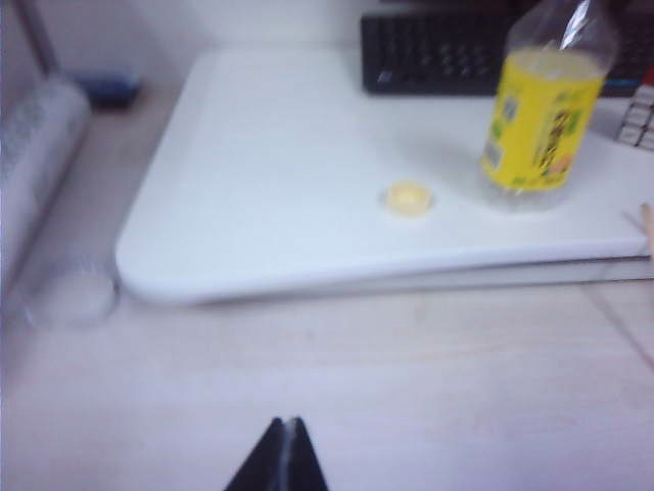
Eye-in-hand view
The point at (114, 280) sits 36.7 cm from the camera.
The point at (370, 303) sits 35.9 cm from the camera.
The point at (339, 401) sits 29.4 cm from the camera.
